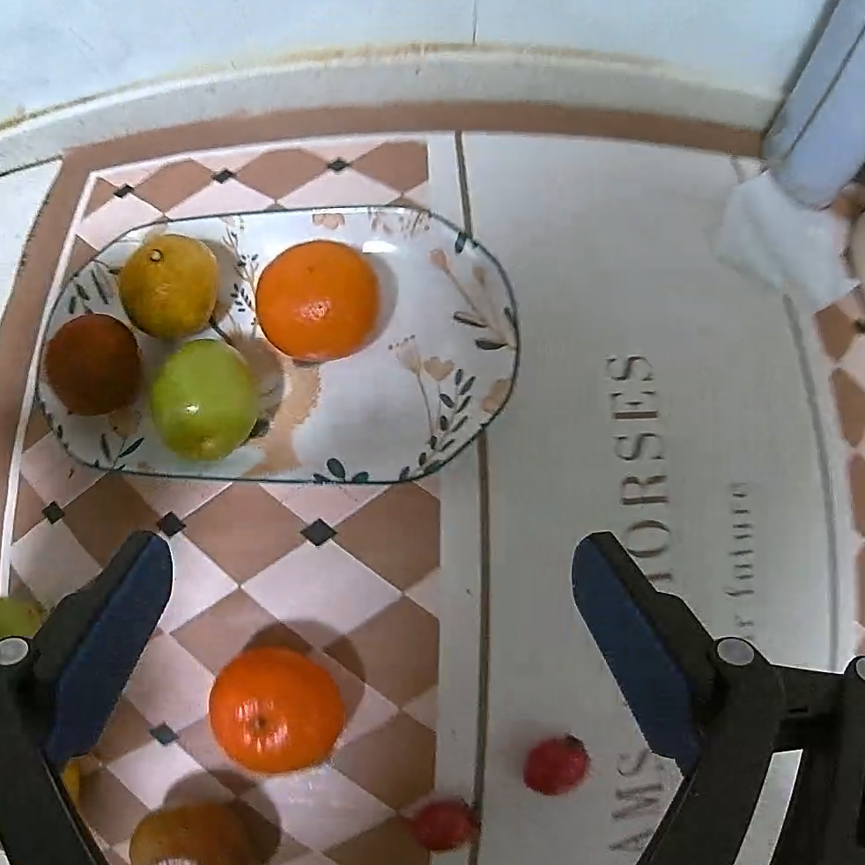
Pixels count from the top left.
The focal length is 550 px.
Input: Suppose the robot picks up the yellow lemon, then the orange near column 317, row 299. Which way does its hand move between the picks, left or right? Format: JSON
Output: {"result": "right"}
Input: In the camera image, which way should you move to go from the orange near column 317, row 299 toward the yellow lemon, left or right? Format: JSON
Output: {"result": "left"}
